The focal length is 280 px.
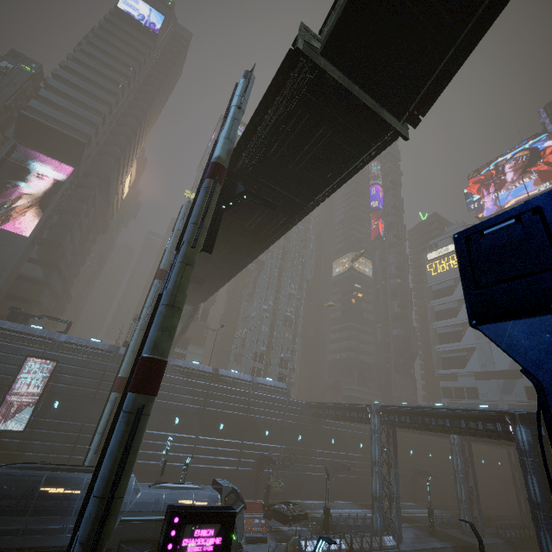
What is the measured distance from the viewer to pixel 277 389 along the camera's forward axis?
134 ft

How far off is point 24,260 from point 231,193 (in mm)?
44483

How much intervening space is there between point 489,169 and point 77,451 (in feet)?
327

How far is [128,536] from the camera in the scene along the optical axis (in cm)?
1437

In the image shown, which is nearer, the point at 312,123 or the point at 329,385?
the point at 312,123

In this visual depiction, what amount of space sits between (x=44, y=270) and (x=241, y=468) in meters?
40.8

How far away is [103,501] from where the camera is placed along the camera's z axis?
7.17 metres

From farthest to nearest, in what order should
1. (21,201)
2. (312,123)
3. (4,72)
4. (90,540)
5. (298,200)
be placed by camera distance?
(21,201) → (4,72) → (298,200) → (312,123) → (90,540)

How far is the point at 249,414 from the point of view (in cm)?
3719

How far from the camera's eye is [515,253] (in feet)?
6.34

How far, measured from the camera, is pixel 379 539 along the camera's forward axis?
1002 inches

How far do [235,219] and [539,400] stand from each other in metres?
17.6

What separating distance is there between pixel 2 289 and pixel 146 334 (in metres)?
43.2

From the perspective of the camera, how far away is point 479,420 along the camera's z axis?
22984 millimetres

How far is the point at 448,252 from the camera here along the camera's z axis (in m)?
74.4

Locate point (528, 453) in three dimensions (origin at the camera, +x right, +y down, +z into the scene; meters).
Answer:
(17.98, 12.63, 19.67)

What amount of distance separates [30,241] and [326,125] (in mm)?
48021

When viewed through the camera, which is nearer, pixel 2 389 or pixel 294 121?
pixel 294 121

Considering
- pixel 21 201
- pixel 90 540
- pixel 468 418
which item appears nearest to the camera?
pixel 90 540

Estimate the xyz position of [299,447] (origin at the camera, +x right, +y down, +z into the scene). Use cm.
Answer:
(339, 2448, 3947)

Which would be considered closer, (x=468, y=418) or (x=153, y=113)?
(x=468, y=418)

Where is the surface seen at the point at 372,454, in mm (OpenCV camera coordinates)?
(10431, 19413, 29938)

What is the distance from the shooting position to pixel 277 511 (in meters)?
24.7
